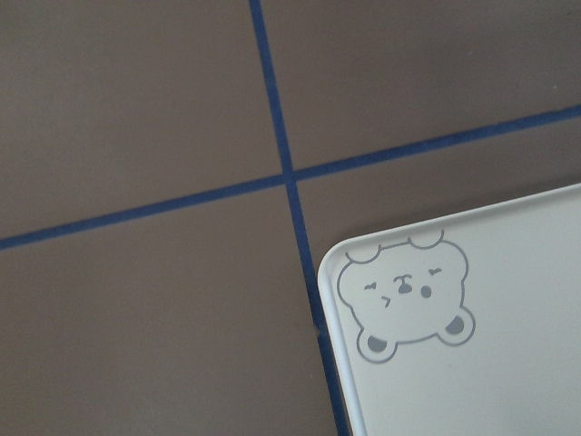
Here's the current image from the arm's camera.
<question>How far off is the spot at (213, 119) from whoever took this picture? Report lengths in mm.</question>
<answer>I'd estimate 380 millimeters.</answer>
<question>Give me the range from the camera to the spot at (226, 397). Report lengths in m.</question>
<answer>Close to 0.379 meters.</answer>
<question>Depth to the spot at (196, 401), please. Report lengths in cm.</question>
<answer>Looks like 38.1 centimeters.</answer>
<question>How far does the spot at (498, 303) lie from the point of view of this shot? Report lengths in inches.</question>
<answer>Around 14.1 inches.</answer>
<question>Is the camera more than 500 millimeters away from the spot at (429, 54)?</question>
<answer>No.</answer>
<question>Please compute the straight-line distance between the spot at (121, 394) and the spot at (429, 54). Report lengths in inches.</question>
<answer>That's roughly 16.2 inches.</answer>
